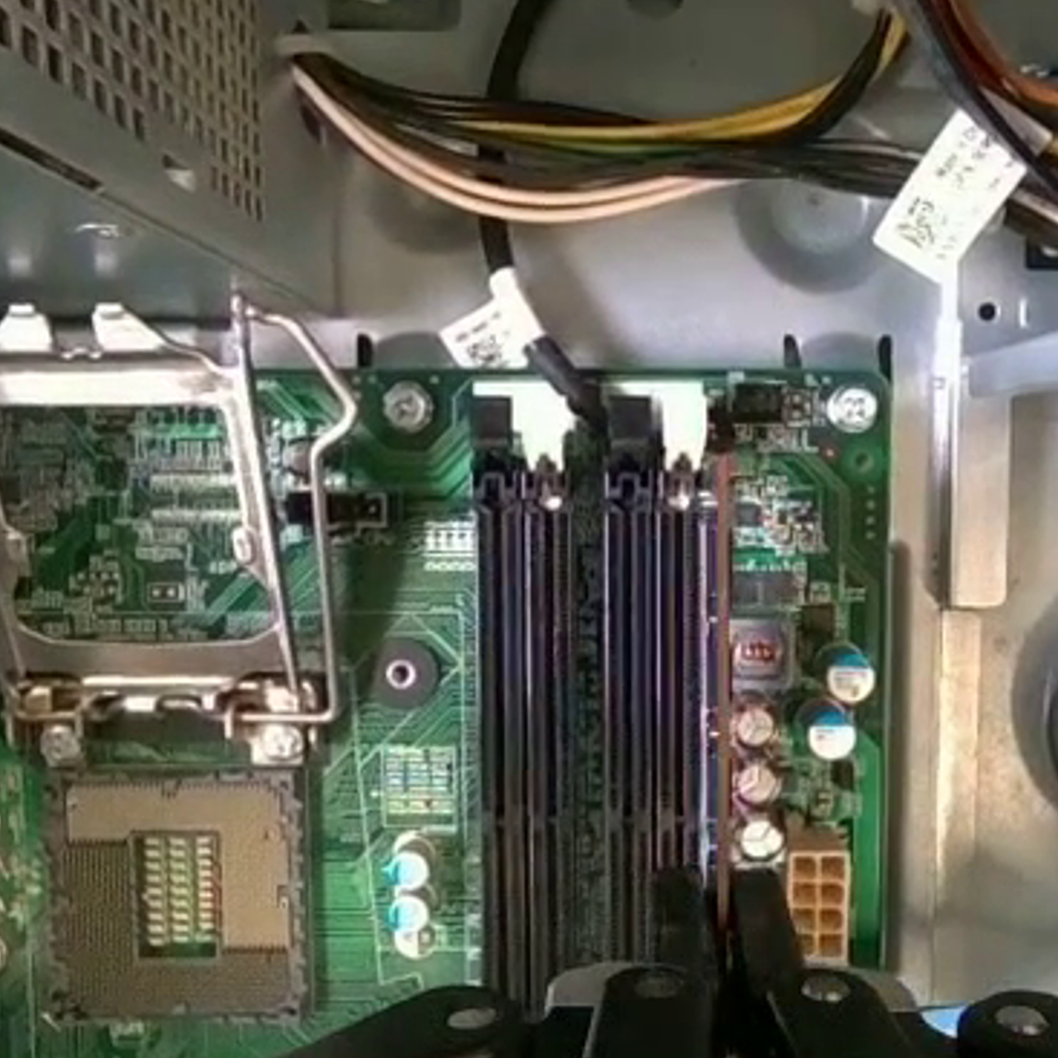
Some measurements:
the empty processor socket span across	41 mm
